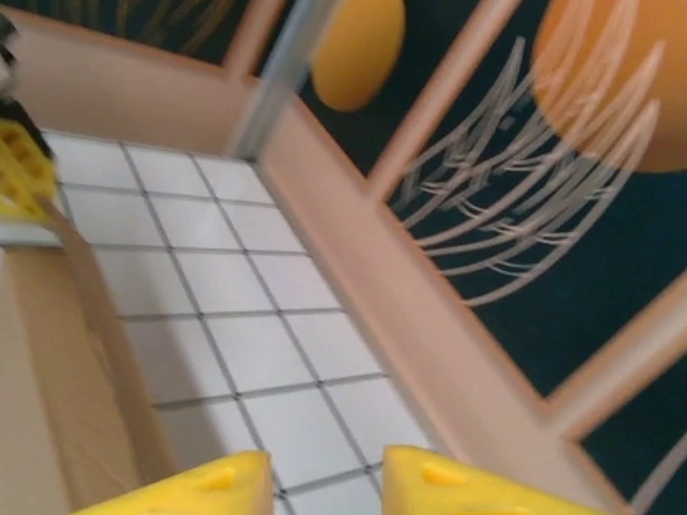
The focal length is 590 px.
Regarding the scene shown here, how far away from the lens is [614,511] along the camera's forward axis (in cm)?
52.8

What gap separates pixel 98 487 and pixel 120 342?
3.25 inches

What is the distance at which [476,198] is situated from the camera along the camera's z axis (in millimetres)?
648

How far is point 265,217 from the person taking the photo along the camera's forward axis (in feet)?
2.629

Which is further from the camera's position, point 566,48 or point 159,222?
point 159,222

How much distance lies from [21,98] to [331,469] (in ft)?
1.872

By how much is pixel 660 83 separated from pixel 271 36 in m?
0.527

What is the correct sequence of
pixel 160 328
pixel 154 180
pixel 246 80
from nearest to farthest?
pixel 160 328, pixel 154 180, pixel 246 80

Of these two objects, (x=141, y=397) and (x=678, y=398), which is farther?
(x=678, y=398)

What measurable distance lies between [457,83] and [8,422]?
55.3 centimetres

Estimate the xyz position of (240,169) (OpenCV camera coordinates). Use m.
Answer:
(-0.153, -0.129, 0.867)

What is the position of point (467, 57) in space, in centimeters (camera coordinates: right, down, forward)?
(13.7, -22.2, 66.3)

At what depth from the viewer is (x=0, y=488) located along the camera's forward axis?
13.26 inches

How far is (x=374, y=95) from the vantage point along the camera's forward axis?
0.767m

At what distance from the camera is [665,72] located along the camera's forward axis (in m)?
0.513

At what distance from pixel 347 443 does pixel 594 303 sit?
0.868 ft

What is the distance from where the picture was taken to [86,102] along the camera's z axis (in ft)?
2.485

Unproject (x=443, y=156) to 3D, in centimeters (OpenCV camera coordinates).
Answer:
(11.4, -11.5, 68.2)

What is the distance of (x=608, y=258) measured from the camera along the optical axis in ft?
1.779

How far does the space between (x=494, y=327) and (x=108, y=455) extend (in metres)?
0.446

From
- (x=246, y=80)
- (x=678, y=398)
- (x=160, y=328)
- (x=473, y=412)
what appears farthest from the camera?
(x=246, y=80)

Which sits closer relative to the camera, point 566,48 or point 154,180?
point 566,48

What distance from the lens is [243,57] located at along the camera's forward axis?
2.779 ft
